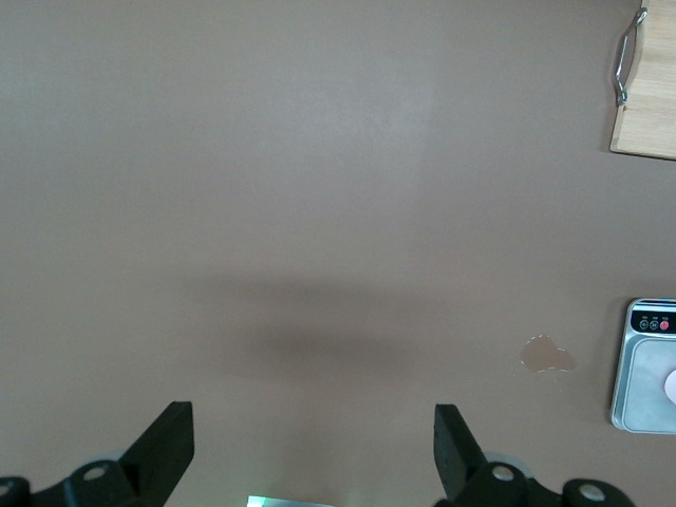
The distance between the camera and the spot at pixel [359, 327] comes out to 0.603 m.
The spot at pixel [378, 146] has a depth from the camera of 0.557 m.
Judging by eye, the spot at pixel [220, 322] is 0.604 m from the camera.
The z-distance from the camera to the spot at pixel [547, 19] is 0.526 m.
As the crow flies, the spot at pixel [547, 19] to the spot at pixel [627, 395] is 0.530 m.
